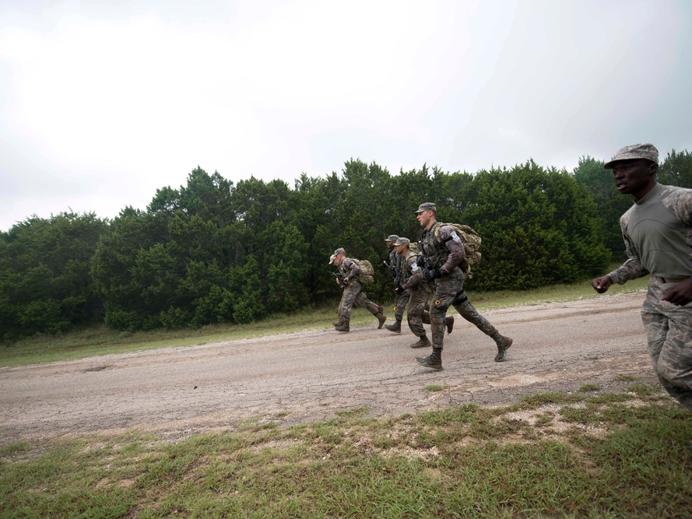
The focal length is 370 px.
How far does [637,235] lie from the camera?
2731 millimetres

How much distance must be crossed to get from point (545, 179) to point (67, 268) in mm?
30522

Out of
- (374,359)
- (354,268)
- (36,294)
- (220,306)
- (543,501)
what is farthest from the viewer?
(36,294)

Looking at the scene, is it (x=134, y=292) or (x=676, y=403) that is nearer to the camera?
(x=676, y=403)

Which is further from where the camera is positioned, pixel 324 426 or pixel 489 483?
pixel 324 426

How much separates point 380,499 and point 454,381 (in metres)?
2.48

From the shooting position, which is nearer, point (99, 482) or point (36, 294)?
point (99, 482)

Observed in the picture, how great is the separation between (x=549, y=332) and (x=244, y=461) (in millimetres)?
6149

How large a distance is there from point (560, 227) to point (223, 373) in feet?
71.2

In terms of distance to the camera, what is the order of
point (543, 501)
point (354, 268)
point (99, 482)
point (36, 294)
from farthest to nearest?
1. point (36, 294)
2. point (354, 268)
3. point (99, 482)
4. point (543, 501)

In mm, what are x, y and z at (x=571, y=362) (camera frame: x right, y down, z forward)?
(3047, 1397, 4896)

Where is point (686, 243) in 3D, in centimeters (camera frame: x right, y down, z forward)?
(235, -11, 249)

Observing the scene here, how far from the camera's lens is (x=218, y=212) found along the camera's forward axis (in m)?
20.8

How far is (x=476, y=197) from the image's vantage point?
2255cm

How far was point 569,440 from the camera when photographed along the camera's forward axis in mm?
2796

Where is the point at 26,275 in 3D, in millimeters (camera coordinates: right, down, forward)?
(-19252, 990, 22454)

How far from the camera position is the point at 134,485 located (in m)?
2.96

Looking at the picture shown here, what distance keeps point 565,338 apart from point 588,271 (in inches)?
739

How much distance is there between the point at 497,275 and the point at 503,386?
54.8 ft

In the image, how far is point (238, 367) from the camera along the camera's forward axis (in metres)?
7.06

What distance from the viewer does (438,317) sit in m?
5.34

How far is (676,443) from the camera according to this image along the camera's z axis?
2548 millimetres

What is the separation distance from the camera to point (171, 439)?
12.7 ft
